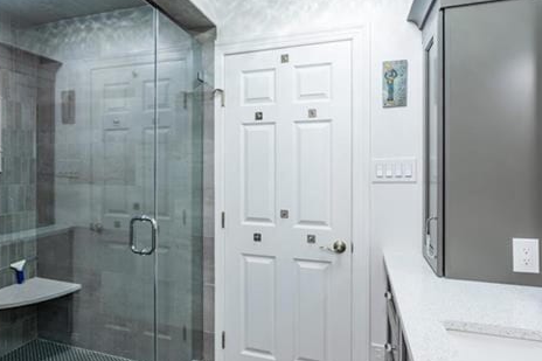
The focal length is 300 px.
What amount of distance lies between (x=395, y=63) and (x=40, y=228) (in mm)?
2235

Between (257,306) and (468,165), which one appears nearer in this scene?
(468,165)

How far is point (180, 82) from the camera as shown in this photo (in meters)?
1.95

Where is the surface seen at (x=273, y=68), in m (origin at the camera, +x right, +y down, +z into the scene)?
(0.02, -0.71, 1.88)

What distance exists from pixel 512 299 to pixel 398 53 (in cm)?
129

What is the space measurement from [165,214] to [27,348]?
1081 millimetres

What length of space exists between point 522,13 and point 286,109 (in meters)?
1.17

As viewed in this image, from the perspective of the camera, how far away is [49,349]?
190cm

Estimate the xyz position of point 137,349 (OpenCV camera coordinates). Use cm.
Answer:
(-79, 101, 189)

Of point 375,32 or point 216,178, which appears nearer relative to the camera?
point 375,32

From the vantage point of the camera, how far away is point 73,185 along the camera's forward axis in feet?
6.11

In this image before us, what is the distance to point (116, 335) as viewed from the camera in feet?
6.29

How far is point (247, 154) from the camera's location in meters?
1.96

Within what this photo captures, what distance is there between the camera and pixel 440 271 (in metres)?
1.30

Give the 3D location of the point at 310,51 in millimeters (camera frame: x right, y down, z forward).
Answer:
(240, -780, 1800)

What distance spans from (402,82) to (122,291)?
6.81ft

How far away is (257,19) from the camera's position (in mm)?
1916

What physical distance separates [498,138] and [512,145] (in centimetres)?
6

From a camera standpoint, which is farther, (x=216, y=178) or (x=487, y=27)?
(x=216, y=178)

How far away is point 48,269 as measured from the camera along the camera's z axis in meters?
1.85

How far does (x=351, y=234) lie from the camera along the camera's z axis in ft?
5.83
